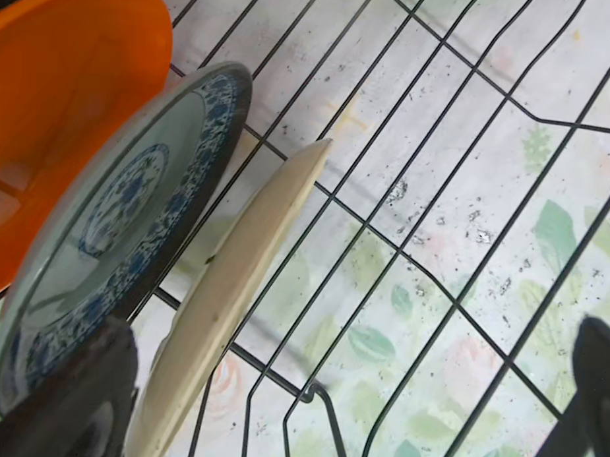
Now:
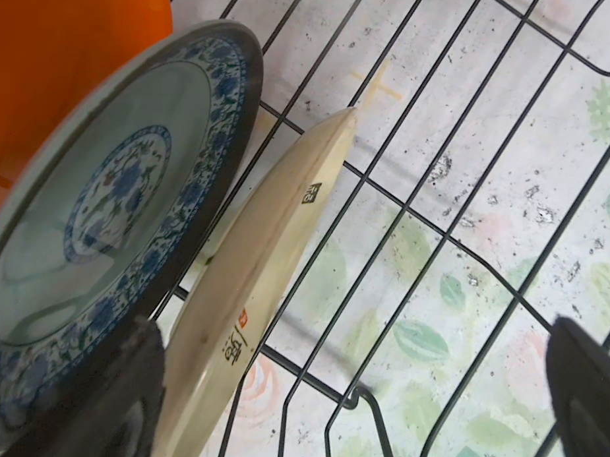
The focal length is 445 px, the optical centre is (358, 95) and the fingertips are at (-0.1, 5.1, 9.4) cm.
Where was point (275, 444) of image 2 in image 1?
[239, 436]
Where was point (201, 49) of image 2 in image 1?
[208, 84]
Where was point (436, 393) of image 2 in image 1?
[383, 391]
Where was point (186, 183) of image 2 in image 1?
[173, 193]
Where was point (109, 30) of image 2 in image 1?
[125, 62]
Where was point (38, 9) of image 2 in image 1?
[74, 43]
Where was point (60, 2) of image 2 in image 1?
[91, 37]
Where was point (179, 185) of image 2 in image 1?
[167, 195]
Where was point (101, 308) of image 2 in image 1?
[93, 302]
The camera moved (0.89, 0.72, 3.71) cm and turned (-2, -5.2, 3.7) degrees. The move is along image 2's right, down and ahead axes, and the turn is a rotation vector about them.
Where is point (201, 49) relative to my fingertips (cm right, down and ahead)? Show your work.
Same point in image 1: (208, 84)
Lens distortion: small
Corrected for the turn = (208, 84) rotated by (2, 5.2, -3.7) degrees = (251, 77)
Shift in x = 251 - 201 = 50 px
Pixels from centre = 251 - 358 = -107 px
Depth = (focal length * move right - pixels from centre * move ahead) / shift = (445 * 0.89 - (-107) * 3.71) / 50 = (396.05 - (-396.97)) / 50 = 793.02 / 50 = 15.9 cm
Right of the camera = (x - centre x) * depth / focal length = (201 - 358) * 15.9 / 445 = -5.6 cm
Down from the camera = (y - centre y) * depth / focal length = (49 - 95) * 15.9 / 445 = -1.6 cm
From the fingertips = (right, down, depth) - fingertips = (-5.6, -1.6, 15.9) - (-0.1, 5.1, 9.4) = (-5.5, -6.7, 6.5) cm
Between the fingers? no
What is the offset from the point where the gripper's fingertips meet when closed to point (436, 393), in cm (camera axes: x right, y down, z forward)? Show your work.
Same point in image 1: (383, 391)
Lens distortion: small, but non-square pixels can throw off triangulation
Estimated depth ~ 26.1 cm
Right of the camera ~ 4.7 cm
Down from the camera ~ 16.4 cm
From the fingertips = (right, down, depth) - fingertips = (4.7, 16.4, 26.1) - (-0.1, 5.1, 9.4) = (4.8, 11.3, 16.7) cm
Between the fingers? no
